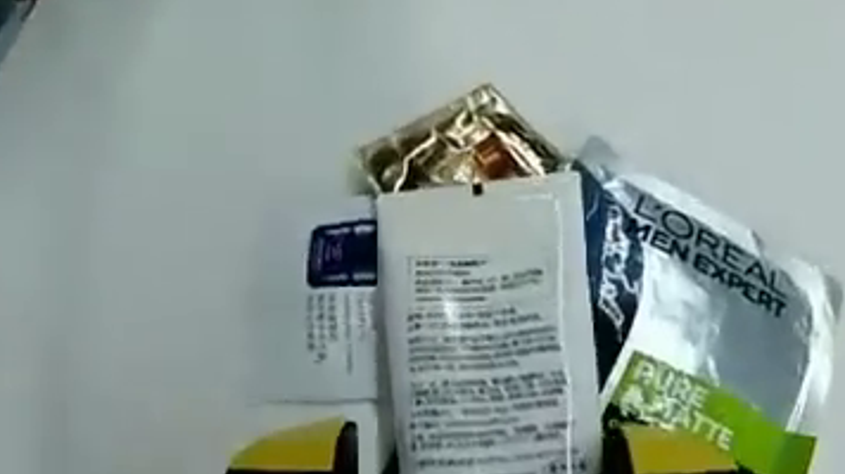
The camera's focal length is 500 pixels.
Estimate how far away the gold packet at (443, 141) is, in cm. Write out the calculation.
True size ~ 6.1 cm
Edges: (362, 155), (530, 128)
Size in pixels = sqrt((530 - 362)**2 + (155 - 128)**2) = 170 px
Distance = focal length * true size / size in pixels = 500 * 6.1 / 170 = 17.9 cm
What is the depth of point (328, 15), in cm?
21.1
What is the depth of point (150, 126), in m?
0.17
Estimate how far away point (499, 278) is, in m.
0.13
